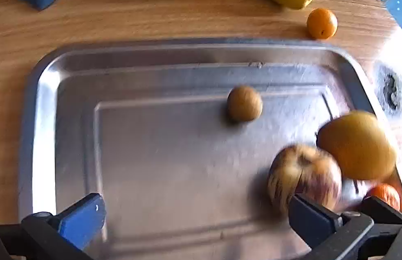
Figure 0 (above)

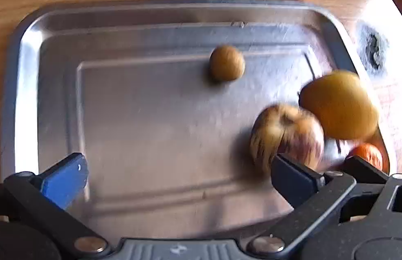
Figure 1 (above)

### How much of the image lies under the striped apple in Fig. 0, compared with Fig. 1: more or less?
Less

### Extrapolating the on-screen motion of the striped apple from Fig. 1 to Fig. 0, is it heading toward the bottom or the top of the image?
The bottom

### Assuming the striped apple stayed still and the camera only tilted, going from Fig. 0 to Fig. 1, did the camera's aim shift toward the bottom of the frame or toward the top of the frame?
Toward the bottom of the frame

